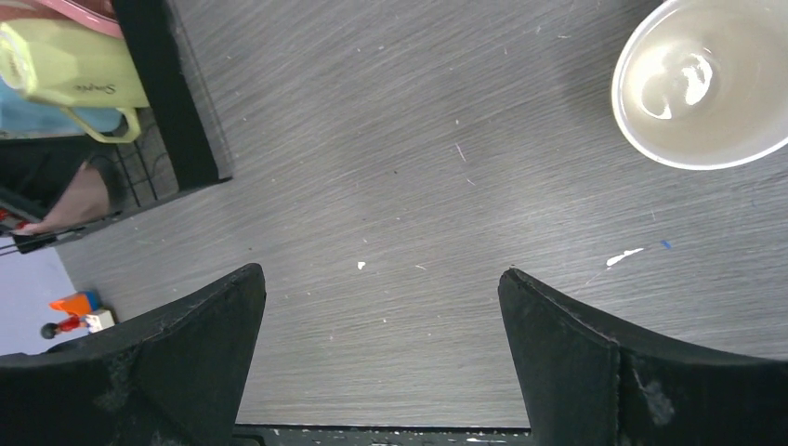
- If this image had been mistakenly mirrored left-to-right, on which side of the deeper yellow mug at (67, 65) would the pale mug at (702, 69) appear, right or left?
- Left
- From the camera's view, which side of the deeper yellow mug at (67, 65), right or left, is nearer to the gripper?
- Right
